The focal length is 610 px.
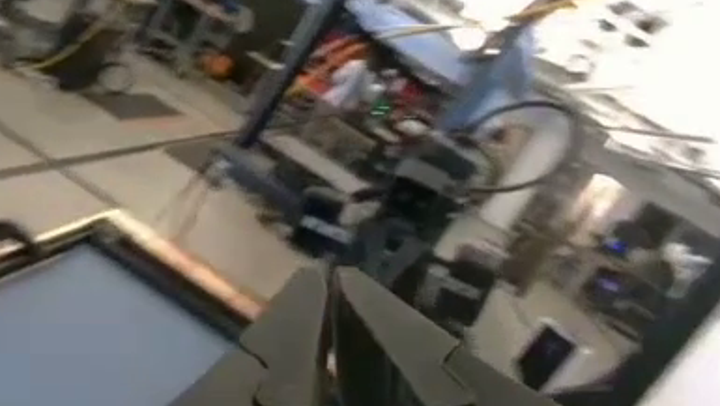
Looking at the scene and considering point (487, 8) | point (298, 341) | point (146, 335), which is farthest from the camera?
point (487, 8)

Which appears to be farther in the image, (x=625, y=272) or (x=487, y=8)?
(x=625, y=272)

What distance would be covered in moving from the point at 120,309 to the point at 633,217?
4.752 m

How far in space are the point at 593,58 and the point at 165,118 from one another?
11.227 feet

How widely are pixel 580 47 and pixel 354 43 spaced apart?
374.2 centimetres

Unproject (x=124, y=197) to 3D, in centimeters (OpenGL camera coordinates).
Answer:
(-135.9, 3.1, -334.2)

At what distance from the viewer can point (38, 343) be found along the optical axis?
2.008ft

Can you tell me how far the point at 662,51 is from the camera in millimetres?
4546

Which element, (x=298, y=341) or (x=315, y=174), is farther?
(x=315, y=174)

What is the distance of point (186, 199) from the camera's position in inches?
151.34

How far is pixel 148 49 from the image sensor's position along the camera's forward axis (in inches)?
204.02

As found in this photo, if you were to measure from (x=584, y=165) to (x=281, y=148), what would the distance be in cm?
389.2

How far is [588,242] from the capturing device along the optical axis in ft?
16.228

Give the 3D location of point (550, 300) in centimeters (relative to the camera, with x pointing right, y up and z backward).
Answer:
(144.7, -75.0, -495.2)

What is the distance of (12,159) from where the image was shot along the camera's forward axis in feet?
9.630

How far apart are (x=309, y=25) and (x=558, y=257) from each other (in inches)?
163.33

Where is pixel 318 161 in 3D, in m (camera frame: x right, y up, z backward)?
(-0.106, 0.101, -1.493)

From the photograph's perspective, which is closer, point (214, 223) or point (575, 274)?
point (214, 223)

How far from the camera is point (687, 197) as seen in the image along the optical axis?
4.836m

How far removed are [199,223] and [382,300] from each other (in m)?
3.637

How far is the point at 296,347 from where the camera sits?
0.073 meters

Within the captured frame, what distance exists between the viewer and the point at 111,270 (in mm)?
832

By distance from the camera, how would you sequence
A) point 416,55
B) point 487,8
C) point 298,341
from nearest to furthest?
point 298,341, point 416,55, point 487,8
